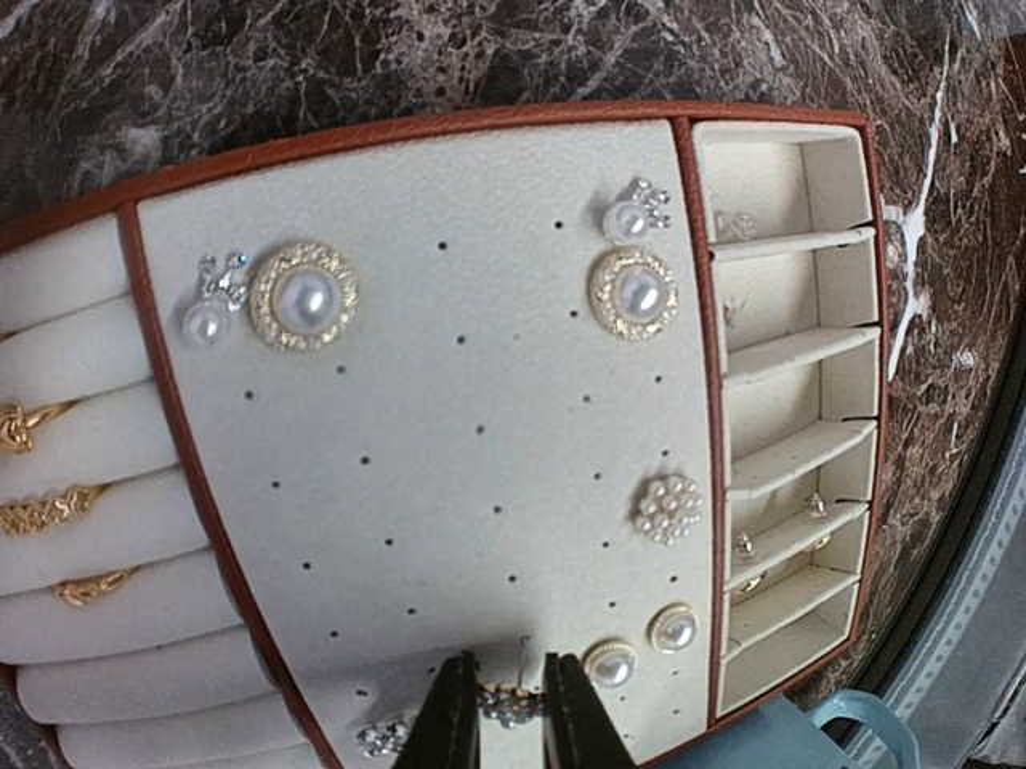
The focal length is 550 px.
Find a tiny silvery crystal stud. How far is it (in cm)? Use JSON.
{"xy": [632, 217], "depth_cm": 8.1}
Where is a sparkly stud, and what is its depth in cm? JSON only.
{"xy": [305, 287], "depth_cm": 7.0}
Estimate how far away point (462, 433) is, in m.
0.085
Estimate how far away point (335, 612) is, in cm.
8.5
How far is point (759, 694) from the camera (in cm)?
12.8
